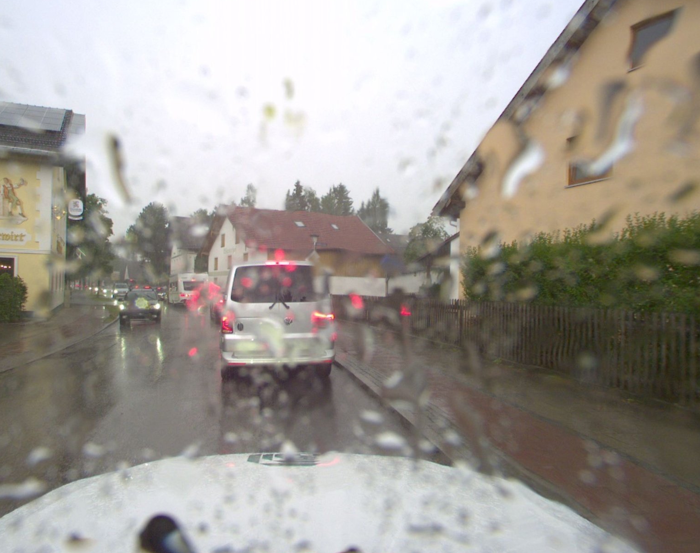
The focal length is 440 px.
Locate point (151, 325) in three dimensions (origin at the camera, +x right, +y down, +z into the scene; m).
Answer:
(-8.55, 2.05, 17.85)

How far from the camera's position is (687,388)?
17.7 feet

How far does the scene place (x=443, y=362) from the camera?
8425mm

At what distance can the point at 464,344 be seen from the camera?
9.80 meters

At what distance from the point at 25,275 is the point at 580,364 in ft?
62.4

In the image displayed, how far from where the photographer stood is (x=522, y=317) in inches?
316

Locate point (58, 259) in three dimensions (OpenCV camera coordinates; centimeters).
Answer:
(-1517, -89, 2087)

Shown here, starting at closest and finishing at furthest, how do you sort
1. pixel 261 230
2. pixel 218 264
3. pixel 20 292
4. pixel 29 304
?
pixel 20 292, pixel 29 304, pixel 261 230, pixel 218 264

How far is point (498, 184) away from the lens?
14.0m

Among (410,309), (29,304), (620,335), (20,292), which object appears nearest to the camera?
(620,335)

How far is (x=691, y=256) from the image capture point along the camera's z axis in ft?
18.2

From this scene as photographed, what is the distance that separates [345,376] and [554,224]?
27.1ft

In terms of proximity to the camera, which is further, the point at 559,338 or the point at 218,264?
the point at 218,264

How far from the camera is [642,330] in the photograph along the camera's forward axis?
593cm

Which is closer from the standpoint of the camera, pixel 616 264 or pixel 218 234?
pixel 616 264

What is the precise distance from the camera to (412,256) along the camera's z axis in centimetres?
3527

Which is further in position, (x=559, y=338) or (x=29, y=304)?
(x=29, y=304)

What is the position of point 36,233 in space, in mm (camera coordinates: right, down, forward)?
(-12967, -1764, 16484)

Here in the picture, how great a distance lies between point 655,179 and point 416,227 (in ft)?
81.7

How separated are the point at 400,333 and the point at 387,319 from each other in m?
1.11

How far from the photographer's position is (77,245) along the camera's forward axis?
30819 millimetres

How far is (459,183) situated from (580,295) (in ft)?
26.1

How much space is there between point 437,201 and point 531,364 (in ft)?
26.5
